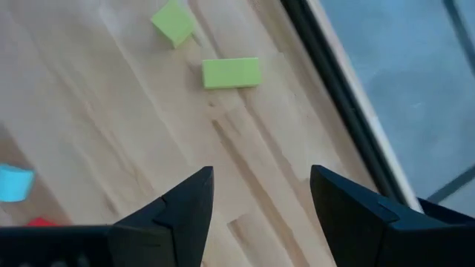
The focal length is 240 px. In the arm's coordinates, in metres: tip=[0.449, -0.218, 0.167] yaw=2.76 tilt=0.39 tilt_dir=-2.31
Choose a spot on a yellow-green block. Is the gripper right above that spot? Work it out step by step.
Yellow-green block: pixel (233, 73)
Going straight down, the gripper lands at: (230, 151)
Offset right in the image ≈ 0.003 m
Offset up in the image ≈ 0.085 m
Image right, in the arm's axes = (cos(yaw), sin(yaw)) = (cos(2.76), sin(2.76)) = (-0.928, 0.372)
Image up, in the arm's axes = (-sin(yaw), cos(yaw)) = (-0.372, -0.928)
Move = offset right × image right + offset up × image up = 0.003 × (-0.928, 0.372) + 0.085 × (-0.372, -0.928) = (-0.034, -0.078) m
New position = tip + move = (0.449, -0.218) + (-0.034, -0.078) = (0.415, -0.296) m
Length of the move = √((-0.034)² + (-0.078)²) = 0.085 m
Lined up (within 0.02 m)? 0.085 ≥ 0.02, so no
